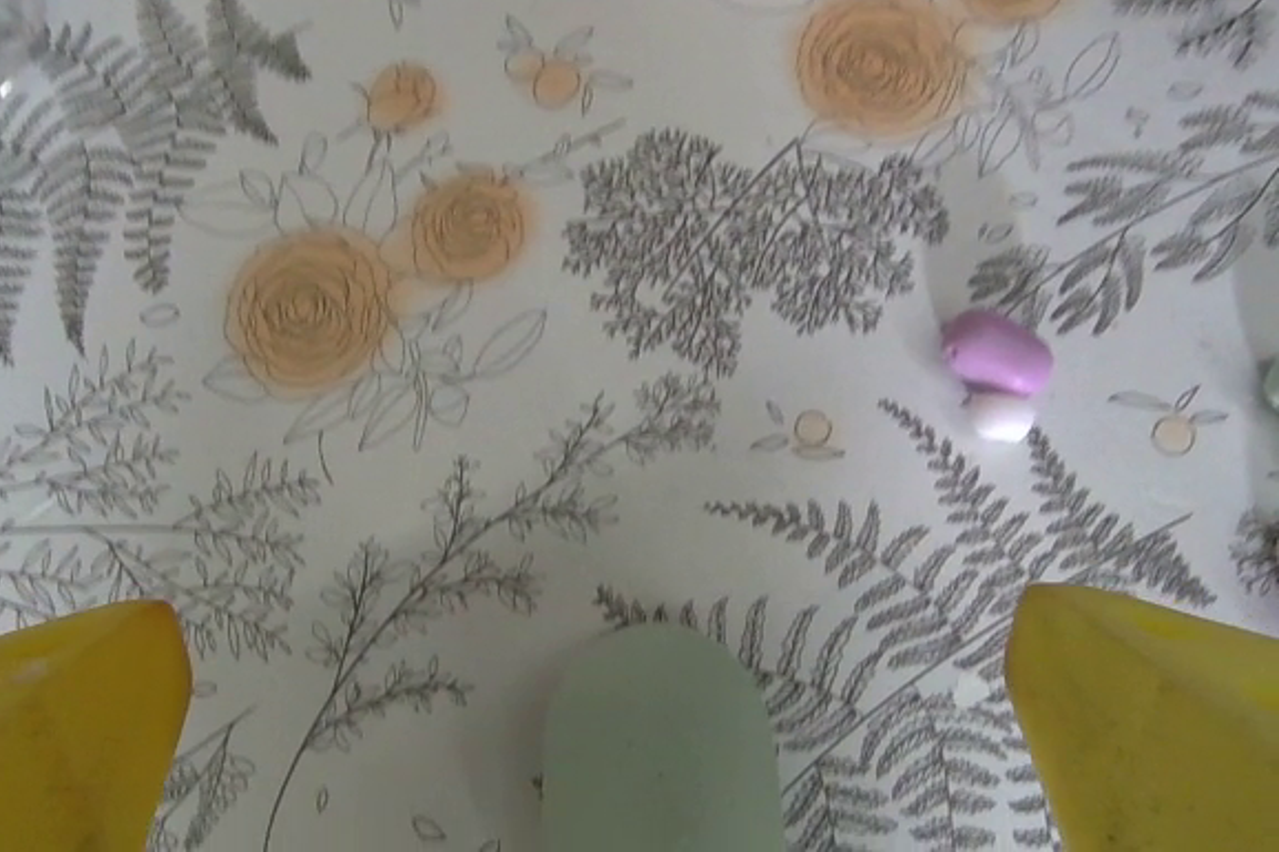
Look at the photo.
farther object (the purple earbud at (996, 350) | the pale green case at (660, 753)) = purple earbud
